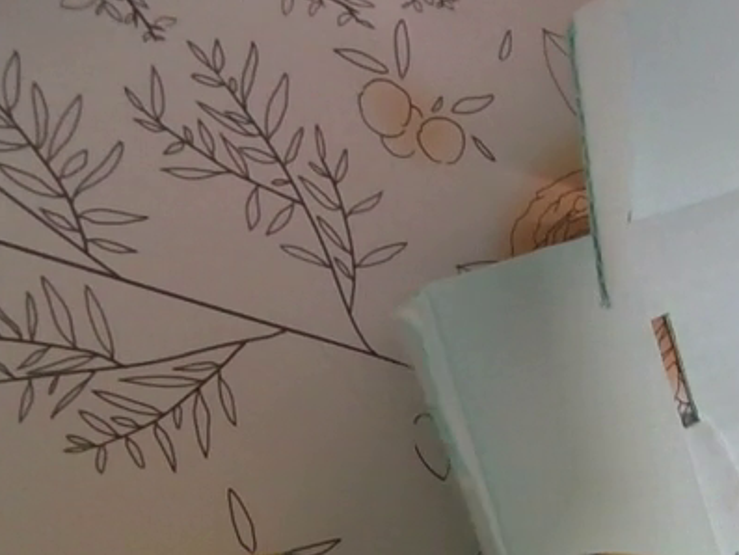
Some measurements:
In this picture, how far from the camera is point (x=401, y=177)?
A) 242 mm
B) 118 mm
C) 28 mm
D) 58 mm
B
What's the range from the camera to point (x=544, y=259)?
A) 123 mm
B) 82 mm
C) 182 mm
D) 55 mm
A
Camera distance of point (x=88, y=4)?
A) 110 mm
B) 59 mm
A
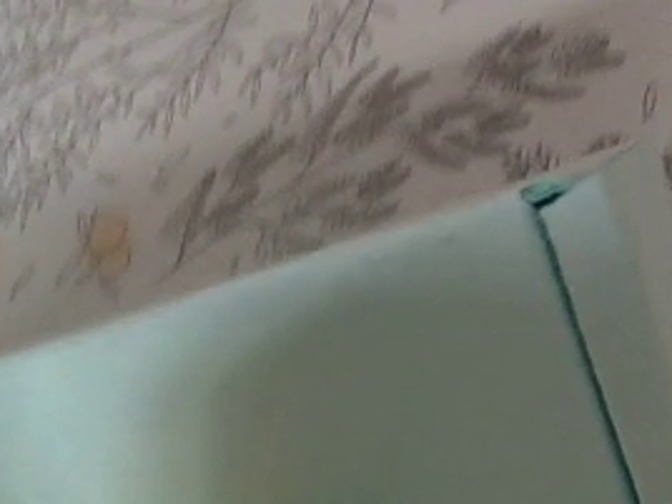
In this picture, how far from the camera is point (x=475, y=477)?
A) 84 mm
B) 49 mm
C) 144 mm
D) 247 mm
A
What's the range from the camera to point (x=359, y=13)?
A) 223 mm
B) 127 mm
A
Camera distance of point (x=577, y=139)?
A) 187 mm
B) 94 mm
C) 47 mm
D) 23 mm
A
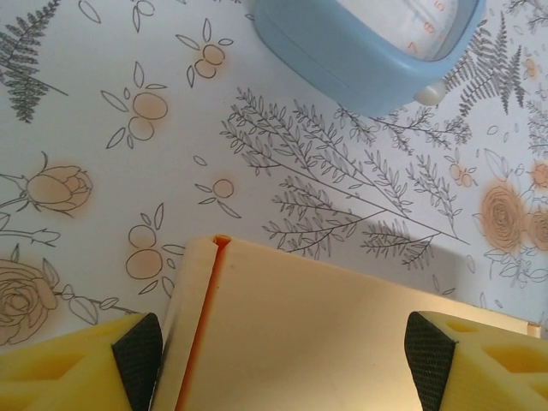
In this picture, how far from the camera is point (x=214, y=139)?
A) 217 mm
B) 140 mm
B
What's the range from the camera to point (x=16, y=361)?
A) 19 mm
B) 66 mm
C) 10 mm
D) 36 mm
B
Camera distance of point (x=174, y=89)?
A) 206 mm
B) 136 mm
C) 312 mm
B
